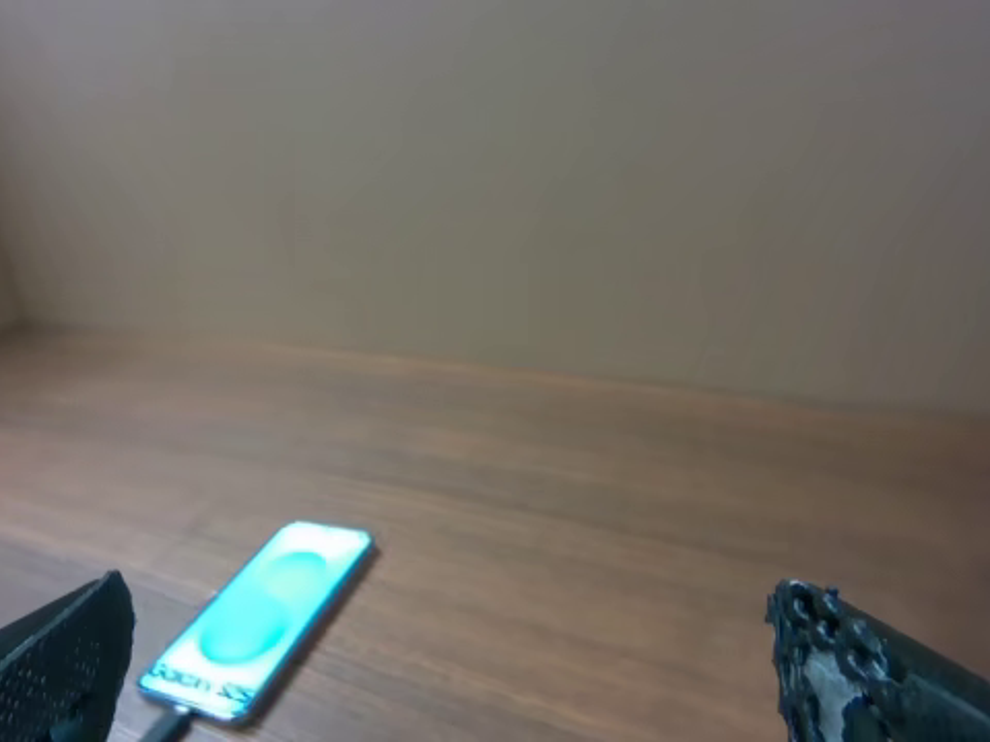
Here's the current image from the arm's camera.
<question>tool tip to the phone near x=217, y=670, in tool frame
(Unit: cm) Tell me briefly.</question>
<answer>I'd say 12 cm left, 21 cm down and 17 cm forward.</answer>
